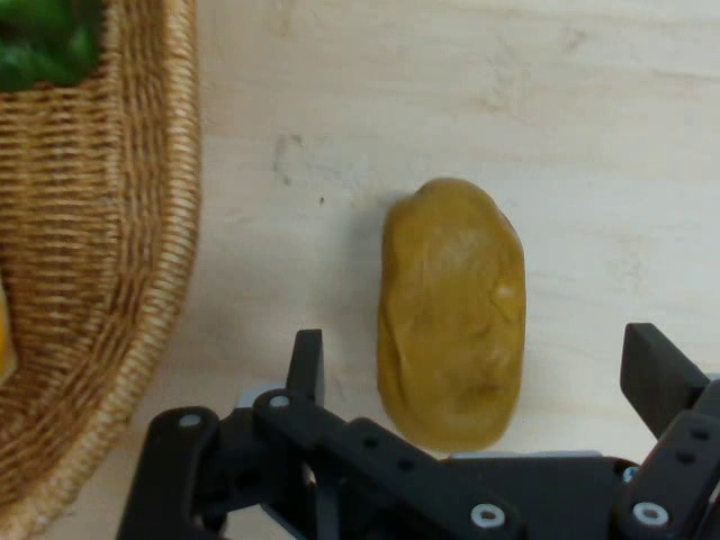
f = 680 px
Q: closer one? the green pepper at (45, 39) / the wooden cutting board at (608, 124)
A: green pepper
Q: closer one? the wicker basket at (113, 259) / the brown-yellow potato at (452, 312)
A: brown-yellow potato
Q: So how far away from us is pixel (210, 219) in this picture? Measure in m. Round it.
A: 0.28
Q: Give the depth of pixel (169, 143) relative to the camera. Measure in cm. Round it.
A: 20
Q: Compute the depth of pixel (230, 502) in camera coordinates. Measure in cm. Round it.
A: 13
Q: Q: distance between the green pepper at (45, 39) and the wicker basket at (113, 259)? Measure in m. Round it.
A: 0.08
